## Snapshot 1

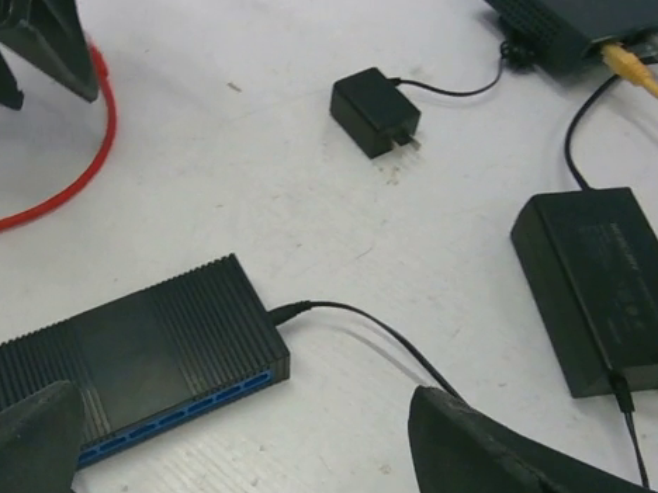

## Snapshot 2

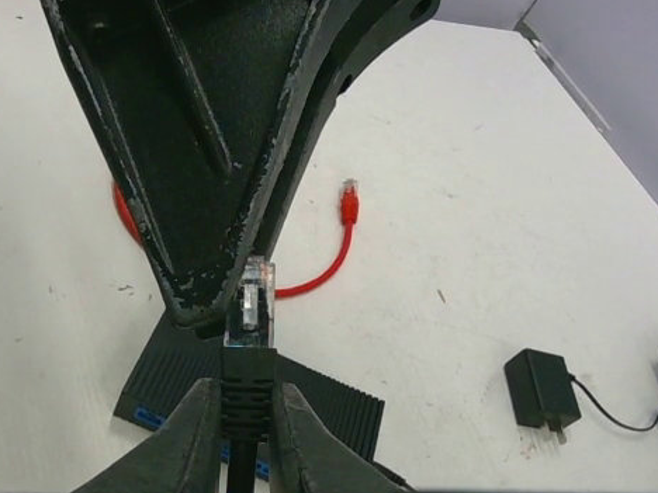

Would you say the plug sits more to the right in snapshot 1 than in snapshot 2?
No
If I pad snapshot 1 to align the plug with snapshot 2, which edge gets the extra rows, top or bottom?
Top
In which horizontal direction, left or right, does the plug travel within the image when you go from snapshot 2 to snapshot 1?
Left
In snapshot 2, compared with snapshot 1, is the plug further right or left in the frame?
Right
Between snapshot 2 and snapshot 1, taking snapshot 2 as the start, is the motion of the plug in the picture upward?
Yes
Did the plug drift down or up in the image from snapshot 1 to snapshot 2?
Down
